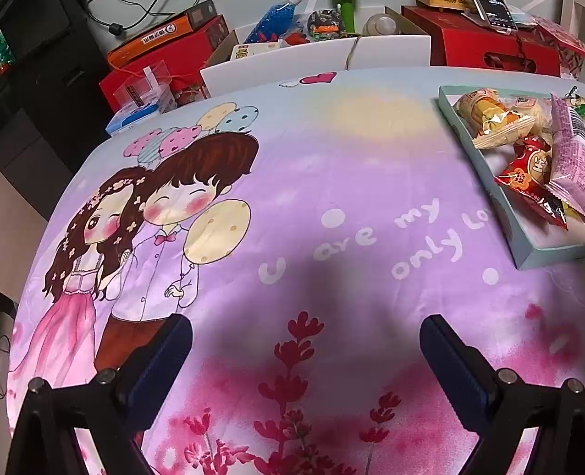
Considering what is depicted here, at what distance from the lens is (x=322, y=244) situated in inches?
8.40

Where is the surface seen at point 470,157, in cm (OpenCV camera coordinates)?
(17.1, -7.8, 22.6)

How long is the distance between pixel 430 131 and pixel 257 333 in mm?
261

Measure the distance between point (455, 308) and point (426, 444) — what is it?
9.1cm

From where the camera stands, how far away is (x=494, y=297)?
0.156 m

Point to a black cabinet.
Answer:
[44,61]

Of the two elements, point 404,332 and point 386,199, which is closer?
point 404,332

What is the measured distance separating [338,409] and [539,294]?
165 millimetres

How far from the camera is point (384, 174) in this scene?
240 mm

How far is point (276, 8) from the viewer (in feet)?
1.629

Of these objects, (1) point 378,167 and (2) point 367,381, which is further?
(1) point 378,167

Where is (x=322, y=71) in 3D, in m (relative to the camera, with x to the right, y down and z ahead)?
(0.049, -0.282, 0.416)

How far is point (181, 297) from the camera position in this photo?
0.214m

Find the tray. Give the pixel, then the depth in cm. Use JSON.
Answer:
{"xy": [507, 216], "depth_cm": 16.9}

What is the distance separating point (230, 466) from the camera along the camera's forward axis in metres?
0.134

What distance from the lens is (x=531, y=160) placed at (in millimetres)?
160

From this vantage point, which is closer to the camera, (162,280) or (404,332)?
(404,332)

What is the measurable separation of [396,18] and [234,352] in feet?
2.334

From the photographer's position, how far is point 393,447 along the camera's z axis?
0.122m
